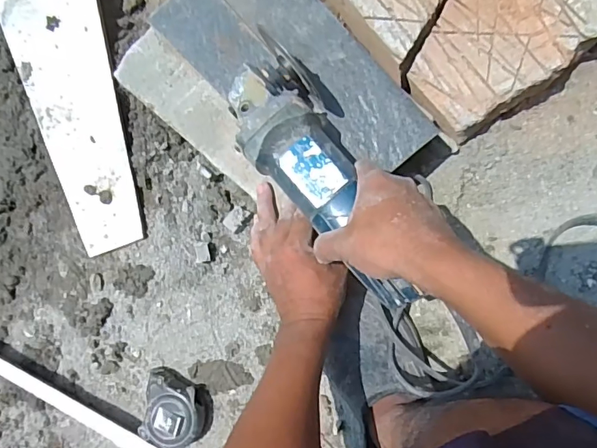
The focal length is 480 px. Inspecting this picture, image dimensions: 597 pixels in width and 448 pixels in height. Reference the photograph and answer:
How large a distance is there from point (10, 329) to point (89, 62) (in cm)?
35.9

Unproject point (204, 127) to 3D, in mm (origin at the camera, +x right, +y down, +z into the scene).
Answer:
(-100, -102, 521)

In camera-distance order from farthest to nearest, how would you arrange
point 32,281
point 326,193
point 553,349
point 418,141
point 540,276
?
point 32,281 > point 540,276 > point 418,141 > point 326,193 > point 553,349

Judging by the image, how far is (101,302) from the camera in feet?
2.00

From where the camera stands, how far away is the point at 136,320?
0.60 meters

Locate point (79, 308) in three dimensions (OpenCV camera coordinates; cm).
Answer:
(-28.2, 11.0, 62.1)

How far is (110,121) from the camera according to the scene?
596 millimetres

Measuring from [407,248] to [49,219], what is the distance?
1.629 ft

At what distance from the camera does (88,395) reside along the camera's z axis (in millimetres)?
608

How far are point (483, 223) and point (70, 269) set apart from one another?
0.52 m

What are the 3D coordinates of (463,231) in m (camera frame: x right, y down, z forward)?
(0.193, 0.009, 0.566)

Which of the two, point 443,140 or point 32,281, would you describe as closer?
point 443,140

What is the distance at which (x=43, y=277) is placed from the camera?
0.63 metres

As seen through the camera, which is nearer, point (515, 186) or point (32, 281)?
point (515, 186)

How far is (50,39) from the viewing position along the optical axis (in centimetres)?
59.9

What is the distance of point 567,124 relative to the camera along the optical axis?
0.55 meters

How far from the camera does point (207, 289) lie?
59.2cm

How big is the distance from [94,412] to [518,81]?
624 millimetres

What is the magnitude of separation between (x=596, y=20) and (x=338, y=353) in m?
0.42

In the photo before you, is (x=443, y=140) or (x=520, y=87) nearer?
(x=520, y=87)

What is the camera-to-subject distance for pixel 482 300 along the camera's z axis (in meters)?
0.30

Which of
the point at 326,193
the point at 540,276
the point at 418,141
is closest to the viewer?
the point at 326,193

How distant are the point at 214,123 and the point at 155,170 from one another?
12.4cm
